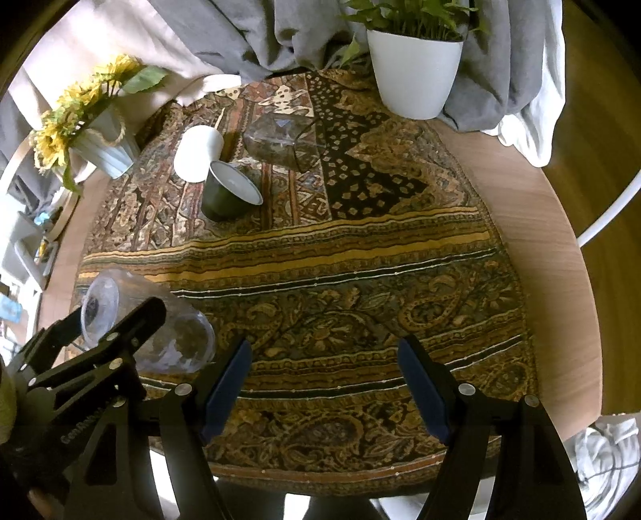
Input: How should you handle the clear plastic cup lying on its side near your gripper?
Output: Grip it gently by its sides so that it doesn't get crushed or roll away.
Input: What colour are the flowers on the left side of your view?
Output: Yellow
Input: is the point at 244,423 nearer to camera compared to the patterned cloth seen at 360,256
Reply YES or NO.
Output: YES
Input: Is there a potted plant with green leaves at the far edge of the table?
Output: Yes, a leafy plant stands at the far edge of the table.
